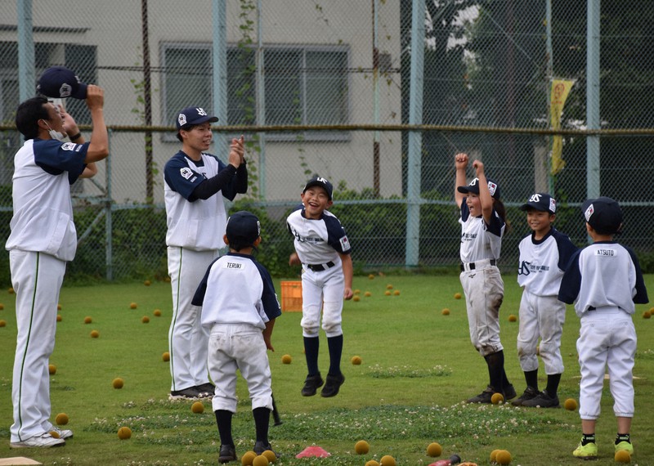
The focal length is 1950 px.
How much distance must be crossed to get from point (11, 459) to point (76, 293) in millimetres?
21181

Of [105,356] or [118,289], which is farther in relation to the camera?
[118,289]

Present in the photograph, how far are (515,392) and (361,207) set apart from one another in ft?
71.4

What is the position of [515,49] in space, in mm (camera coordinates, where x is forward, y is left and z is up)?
(40531, -3912, 3810)

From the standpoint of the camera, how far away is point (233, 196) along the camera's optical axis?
1792cm

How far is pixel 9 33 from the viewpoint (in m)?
36.6

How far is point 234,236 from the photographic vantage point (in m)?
13.3

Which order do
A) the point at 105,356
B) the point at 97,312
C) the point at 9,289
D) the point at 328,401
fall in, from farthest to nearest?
the point at 9,289 > the point at 97,312 > the point at 105,356 > the point at 328,401

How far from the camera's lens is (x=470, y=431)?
14.2 m

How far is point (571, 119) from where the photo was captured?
40.5 m

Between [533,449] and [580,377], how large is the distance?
560 cm

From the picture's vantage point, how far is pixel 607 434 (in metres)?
14.1

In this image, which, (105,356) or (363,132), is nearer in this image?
(105,356)

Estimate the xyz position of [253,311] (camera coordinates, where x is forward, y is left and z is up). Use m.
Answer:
(13.08, 0.49, -0.52)

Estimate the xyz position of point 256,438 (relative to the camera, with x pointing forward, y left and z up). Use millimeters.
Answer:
(13242, 480, -1395)

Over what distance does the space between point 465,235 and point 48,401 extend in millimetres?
4622

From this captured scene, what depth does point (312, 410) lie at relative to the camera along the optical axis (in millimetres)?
16156

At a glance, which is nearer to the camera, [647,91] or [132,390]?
[132,390]

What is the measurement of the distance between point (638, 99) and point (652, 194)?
204cm

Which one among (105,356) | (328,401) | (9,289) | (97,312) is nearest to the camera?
(328,401)

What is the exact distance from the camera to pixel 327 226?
17.6 m

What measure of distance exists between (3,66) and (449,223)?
9.38m

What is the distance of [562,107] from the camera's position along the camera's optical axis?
131 ft
